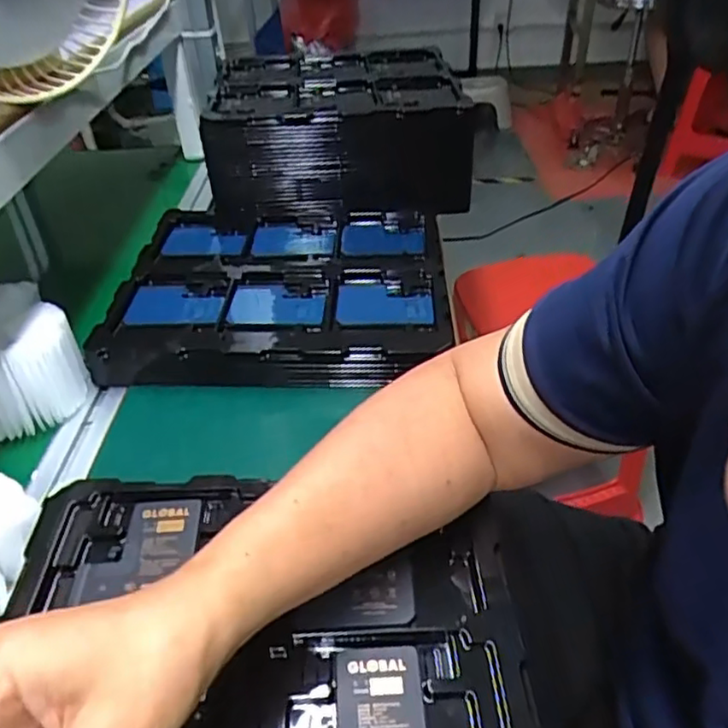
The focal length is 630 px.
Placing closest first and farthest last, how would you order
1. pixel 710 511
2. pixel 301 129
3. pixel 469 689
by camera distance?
pixel 710 511 < pixel 469 689 < pixel 301 129

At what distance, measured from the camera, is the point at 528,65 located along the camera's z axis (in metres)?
2.51

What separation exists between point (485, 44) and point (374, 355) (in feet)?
7.49

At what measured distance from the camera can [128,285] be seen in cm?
63.9

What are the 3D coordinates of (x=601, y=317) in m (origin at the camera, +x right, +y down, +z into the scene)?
(0.112, -0.022, 0.299)

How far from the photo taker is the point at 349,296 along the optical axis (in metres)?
0.60

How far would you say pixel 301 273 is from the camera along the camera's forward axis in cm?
64.0

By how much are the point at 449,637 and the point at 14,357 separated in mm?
388

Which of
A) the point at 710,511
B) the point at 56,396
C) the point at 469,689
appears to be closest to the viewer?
the point at 710,511

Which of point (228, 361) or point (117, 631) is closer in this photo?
point (117, 631)

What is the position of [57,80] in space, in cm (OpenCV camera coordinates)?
(-23.5, -21.8, 48.7)

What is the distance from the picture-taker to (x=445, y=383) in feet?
1.25

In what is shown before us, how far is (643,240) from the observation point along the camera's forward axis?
0.28 metres

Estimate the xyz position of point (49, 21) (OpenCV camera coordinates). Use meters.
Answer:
(-0.247, -0.268, 0.497)

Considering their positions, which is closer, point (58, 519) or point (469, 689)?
point (469, 689)

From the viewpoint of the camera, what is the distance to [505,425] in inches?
14.01

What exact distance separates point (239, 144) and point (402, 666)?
1.912 feet

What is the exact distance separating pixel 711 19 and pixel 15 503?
3.438ft

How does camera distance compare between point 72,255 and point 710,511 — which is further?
point 72,255

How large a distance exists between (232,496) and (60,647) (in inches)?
7.20

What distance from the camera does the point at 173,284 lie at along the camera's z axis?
0.64 metres

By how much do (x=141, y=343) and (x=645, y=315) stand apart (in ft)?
1.39

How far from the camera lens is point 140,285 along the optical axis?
2.106 ft
